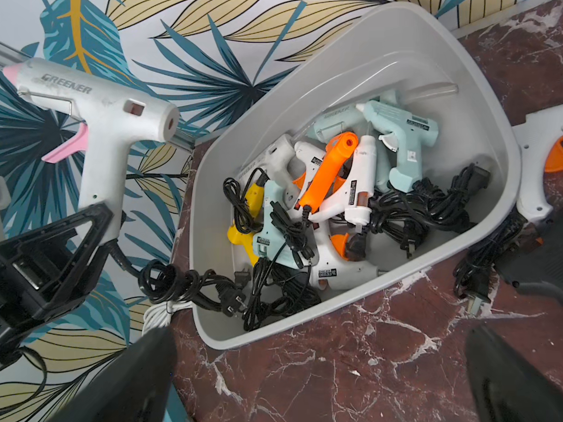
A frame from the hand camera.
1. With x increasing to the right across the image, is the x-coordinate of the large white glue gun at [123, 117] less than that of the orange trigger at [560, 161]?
yes
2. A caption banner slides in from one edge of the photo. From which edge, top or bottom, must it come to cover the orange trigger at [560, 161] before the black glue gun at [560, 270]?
top
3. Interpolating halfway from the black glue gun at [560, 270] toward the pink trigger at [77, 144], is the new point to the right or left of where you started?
left
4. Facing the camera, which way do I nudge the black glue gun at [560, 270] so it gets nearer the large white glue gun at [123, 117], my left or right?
right
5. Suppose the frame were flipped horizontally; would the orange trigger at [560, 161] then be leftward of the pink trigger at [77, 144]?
yes
